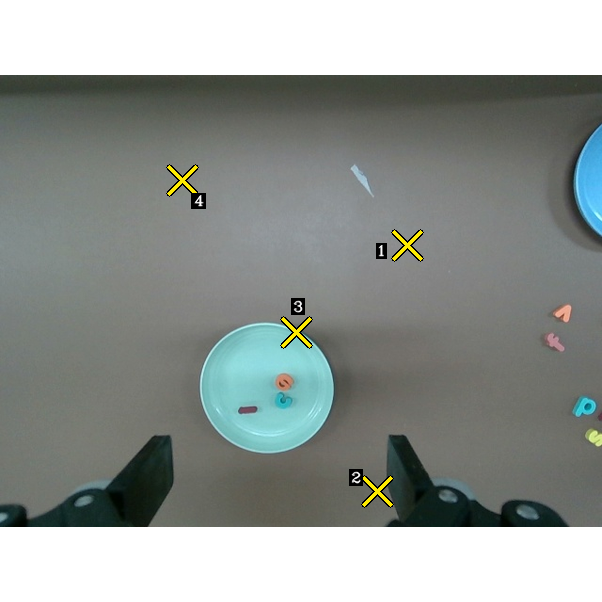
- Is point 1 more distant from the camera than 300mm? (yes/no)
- yes
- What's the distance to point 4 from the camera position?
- 537mm
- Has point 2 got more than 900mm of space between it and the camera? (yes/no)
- no
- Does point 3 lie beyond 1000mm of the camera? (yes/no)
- no
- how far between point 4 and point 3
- 281mm
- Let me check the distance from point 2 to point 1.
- 385mm
